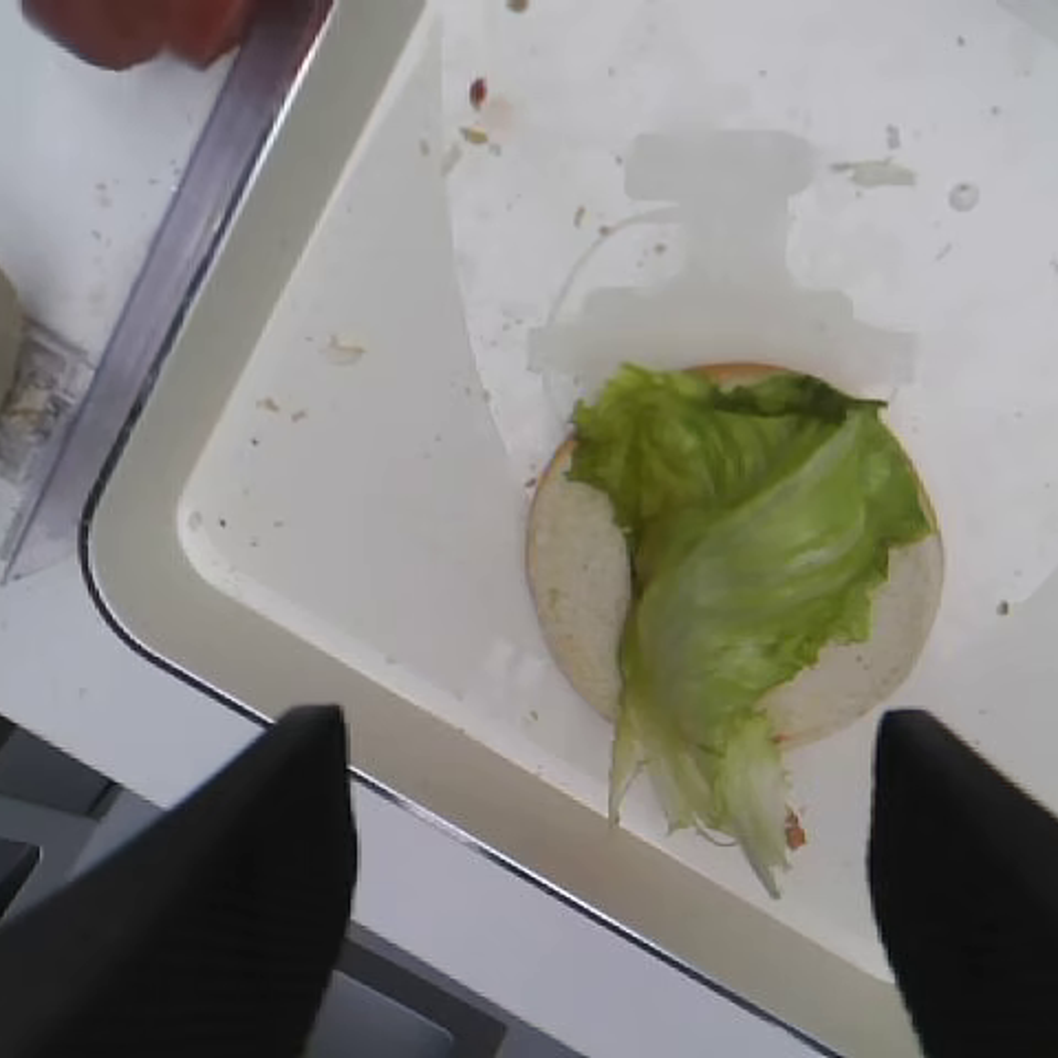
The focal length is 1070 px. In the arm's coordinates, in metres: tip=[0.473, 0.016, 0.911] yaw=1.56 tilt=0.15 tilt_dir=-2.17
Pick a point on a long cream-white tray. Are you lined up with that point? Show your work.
Long cream-white tray: at (322, 463)
Going straight down, the gripper lands at: (676, 505)
Error right in the image ~ -0.087 m
Error up in the image ~ -0.002 m
Image right, in the arm's axes = (cos(yaw), sin(yaw)) = (cos(1.56), sin(1.56)) = (0.011, 1.000)
Image up, in the arm's axes = (-sin(yaw), cos(yaw)) = (-1.000, 0.011)
Move = error right * image right + error up * image up = -0.087 * (0.011, 1.000) + (-0.002) * (-1.000, 0.011) = (0.001, -0.087) m
Goal = tip + move = (0.473, 0.016) + (0.001, -0.087) = (0.474, -0.071) m
Length of the move = sqrt(0.001**2 + (-0.087)**2) = 0.087 m
Lined up (within 0.02 m)? 0.087 >= 0.02, so no
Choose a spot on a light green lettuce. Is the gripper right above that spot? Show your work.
Light green lettuce: at (752, 552)
Going straight down, the gripper lands at: (676, 505)
Error right in the image ~ 0.016 m
Error up in the image ~ -0.006 m
Image right, in the arm's axes = (cos(yaw), sin(yaw)) = (cos(1.56), sin(1.56)) = (0.011, 1.000)
Image up, in the arm's axes = (-sin(yaw), cos(yaw)) = (-1.000, 0.011)
Move = error right * image right + error up * image up = 0.016 * (0.011, 1.000) + (-0.006) * (-1.000, 0.011) = (0.006, 0.016) m
Goal = tip + move = (0.473, 0.016) + (0.006, 0.016) = (0.479, 0.032) m
Length of the move = sqrt(0.006**2 + 0.016**2) = 0.017 m
Lined up (within 0.02 m)? 0.017 < 0.02, so yes
